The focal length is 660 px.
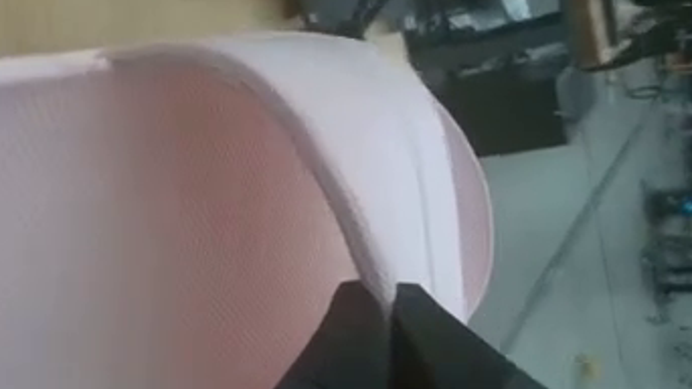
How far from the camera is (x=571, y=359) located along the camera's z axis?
3.728 m

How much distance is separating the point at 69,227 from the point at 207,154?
0.036 meters

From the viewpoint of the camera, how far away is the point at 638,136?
5.353 meters

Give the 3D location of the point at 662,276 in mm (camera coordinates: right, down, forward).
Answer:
(2597, 675, 5582)

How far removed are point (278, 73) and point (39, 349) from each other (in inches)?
3.51

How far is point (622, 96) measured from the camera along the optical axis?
519.6 cm

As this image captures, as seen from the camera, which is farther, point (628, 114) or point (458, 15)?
point (628, 114)

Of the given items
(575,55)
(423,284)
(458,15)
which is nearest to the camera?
(423,284)

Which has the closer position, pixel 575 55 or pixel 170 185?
pixel 170 185

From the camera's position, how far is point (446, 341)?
80mm

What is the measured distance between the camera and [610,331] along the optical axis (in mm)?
4335

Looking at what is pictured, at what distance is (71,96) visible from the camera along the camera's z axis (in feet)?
0.451

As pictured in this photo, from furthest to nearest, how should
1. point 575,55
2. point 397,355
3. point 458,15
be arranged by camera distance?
point 458,15, point 575,55, point 397,355

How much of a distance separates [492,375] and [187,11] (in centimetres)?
42.5

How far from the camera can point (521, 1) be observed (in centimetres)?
271.6

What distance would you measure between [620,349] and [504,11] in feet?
9.082

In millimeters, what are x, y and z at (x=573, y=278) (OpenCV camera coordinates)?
(1312, 487, 3907)

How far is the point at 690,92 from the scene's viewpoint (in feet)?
18.183

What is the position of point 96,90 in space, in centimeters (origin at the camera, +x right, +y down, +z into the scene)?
(-5.4, -2.2, 13.8)

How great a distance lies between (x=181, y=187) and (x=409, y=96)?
0.056m

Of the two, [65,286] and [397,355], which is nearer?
[397,355]

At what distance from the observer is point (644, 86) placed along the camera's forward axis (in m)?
5.588

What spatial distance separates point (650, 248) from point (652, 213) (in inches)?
11.61
